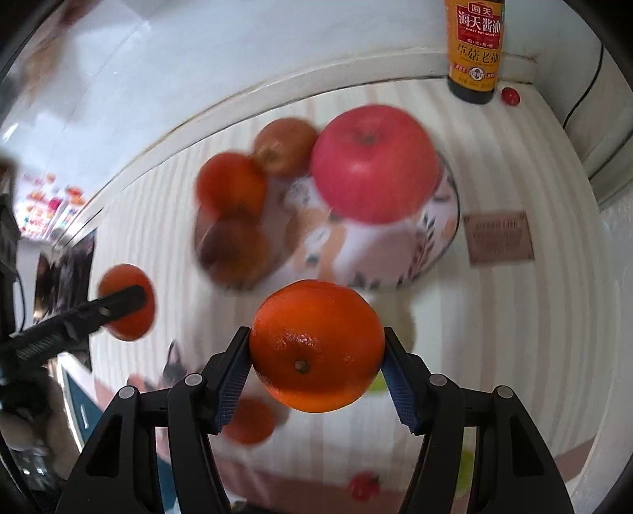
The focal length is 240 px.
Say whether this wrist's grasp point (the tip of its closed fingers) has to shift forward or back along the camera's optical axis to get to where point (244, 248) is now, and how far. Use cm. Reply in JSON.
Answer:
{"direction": "forward", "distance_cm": 6.0}

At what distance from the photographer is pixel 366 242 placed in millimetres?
213

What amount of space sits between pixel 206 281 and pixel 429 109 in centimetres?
33.9

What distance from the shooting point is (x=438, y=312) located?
18.8 centimetres

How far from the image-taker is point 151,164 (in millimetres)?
377

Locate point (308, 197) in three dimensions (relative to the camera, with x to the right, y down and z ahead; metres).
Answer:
(-0.006, -0.073, 0.242)

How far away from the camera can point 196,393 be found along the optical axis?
6.3cm

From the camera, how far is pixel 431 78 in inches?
8.69

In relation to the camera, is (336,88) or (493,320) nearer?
(493,320)

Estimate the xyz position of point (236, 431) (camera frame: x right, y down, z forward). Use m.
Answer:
(-0.072, 0.150, 0.182)

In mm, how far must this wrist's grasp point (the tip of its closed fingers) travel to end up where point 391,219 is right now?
103

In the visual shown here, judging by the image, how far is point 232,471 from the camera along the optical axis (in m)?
0.225

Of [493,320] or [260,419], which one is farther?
[260,419]

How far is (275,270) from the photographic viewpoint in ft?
0.782

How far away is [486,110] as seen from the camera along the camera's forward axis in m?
0.192

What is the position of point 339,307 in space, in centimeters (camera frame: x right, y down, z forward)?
(0.9, 1.4, 9.0)

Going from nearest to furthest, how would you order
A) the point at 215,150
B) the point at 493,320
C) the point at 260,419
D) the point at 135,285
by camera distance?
1. the point at 135,285
2. the point at 493,320
3. the point at 260,419
4. the point at 215,150

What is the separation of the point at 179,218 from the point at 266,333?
1.019 feet

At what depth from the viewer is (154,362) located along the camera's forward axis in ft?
0.982

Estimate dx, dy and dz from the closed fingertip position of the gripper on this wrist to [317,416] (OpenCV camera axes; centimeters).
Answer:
(0.2, 10.6, 7.8)

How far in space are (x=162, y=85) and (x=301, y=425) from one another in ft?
1.514

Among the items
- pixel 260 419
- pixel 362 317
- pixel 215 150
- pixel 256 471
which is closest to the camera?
pixel 362 317

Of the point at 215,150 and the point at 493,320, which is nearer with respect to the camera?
the point at 493,320

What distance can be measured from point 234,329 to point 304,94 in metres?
0.315

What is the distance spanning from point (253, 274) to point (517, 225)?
25.1 centimetres

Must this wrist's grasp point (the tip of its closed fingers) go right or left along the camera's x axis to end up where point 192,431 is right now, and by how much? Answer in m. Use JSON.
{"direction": "left", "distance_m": 0.032}

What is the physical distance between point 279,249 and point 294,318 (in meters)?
0.160
